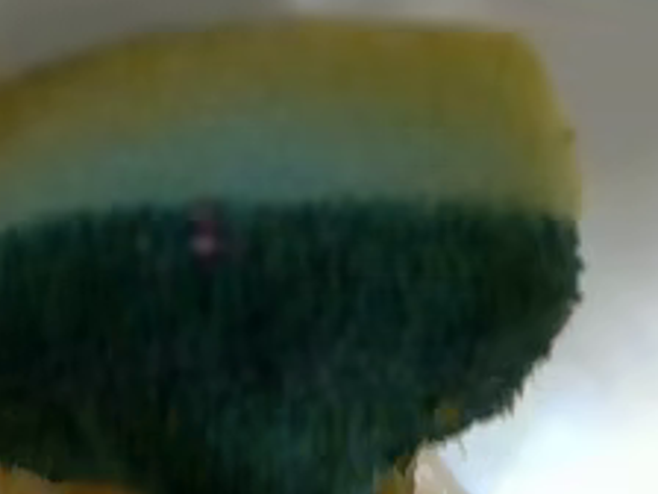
depth to point [500, 460] (mm) ... 117
sensor-to-point [151, 486] distance (mm) ... 78
farther-by point [500, 430] vs point [233, 433] (mm) ... 42
farther-by point [621, 371] vs point [42, 433] (mm) ... 41
